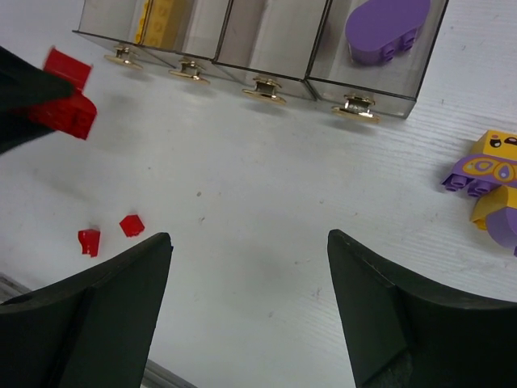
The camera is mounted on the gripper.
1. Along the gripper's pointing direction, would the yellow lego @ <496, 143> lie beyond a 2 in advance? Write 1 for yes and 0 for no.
1
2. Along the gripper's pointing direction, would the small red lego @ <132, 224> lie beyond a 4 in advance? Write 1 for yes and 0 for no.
1
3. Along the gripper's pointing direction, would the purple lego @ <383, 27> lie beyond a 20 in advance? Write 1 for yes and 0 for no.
0
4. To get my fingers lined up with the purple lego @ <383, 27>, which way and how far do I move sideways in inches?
right: 4.0
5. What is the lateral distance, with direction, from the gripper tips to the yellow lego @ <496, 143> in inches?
right: 6.8
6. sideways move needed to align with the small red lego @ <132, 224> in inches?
left: 5.4
